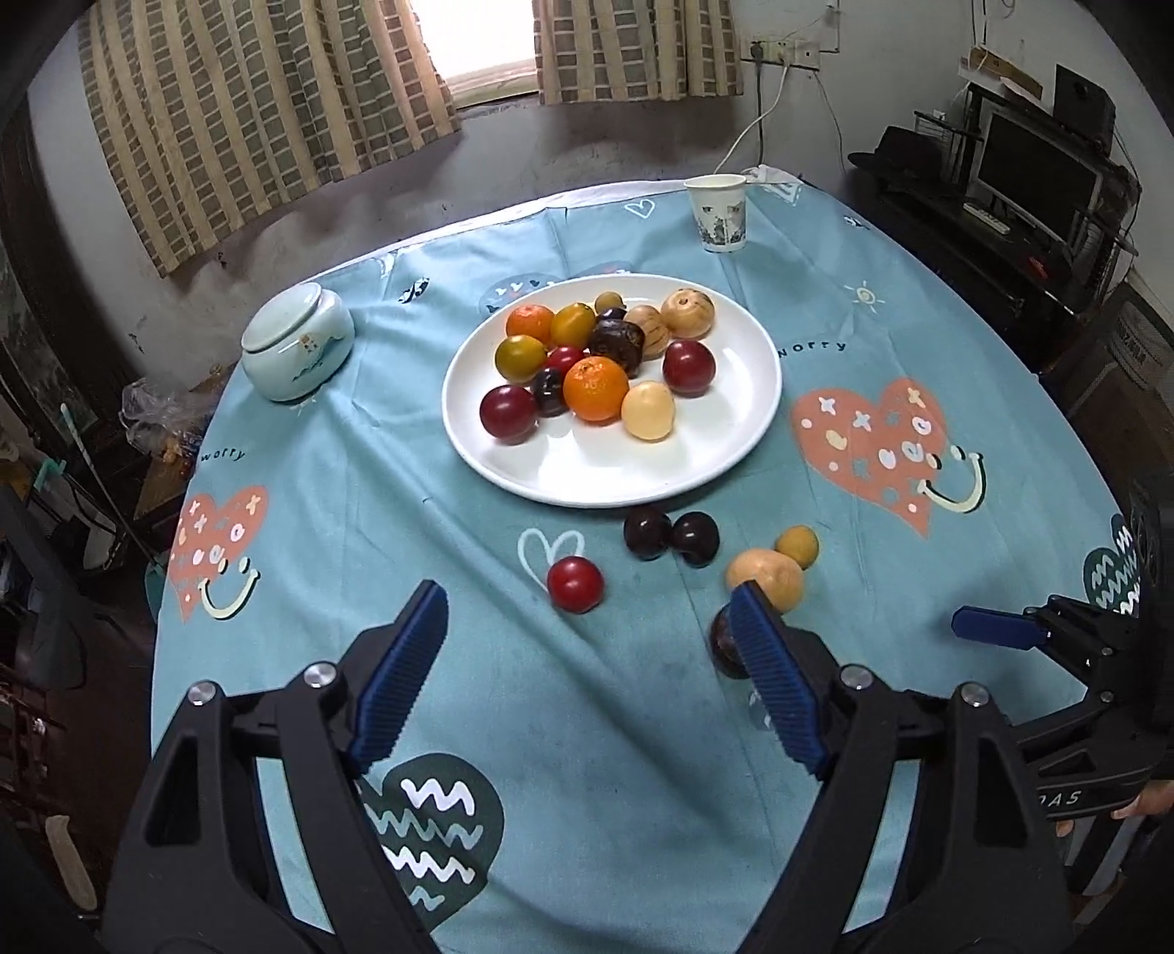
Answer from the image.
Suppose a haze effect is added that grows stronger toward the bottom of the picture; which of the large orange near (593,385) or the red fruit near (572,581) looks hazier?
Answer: the red fruit
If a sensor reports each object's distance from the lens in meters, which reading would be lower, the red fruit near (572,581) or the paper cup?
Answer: the red fruit
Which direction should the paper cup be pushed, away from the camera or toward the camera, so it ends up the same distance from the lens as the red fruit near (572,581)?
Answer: toward the camera
